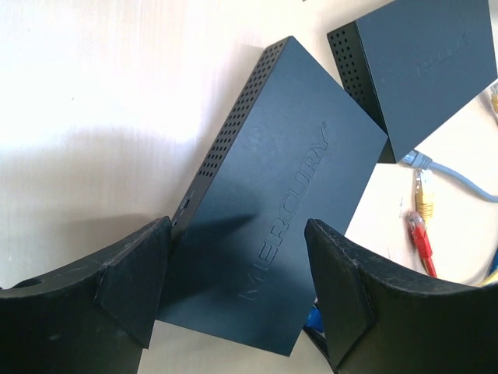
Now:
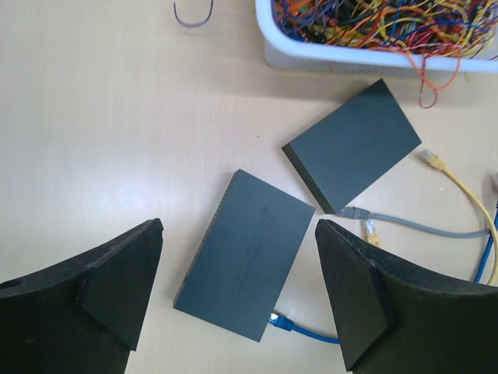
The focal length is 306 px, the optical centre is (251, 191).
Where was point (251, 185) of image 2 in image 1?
[306, 75]
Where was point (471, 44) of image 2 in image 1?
out of view
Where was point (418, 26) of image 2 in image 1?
out of view
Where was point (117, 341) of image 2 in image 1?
on the gripper
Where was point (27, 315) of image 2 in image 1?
on the gripper
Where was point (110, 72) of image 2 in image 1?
out of view
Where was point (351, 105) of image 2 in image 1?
out of view
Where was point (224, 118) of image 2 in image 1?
out of view
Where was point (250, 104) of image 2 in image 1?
out of view
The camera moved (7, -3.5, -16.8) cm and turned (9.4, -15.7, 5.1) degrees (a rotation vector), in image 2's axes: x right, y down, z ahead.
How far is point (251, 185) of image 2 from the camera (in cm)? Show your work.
In image 1: (306, 75)
Lens distortion: small
Without the rotation = (306, 75) rotated by (-9.4, 15.7, -5.1) degrees = (385, 114)
Parallax in x = 385 − 251 = 134 px
Pixels from centre = 385 − 251 = 134 px
Depth = (focal length × move right − pixels from centre × move ahead) / parallax = (306 × 7 − 134 × (-16.8)) / 134 = (2142 − (-2251.2)) / 134 = 4393.2 / 134 = 32.8 cm
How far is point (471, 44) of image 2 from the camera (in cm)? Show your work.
In image 1: out of view, so can't triangulate
Estimated depth ≈ 32.4 cm
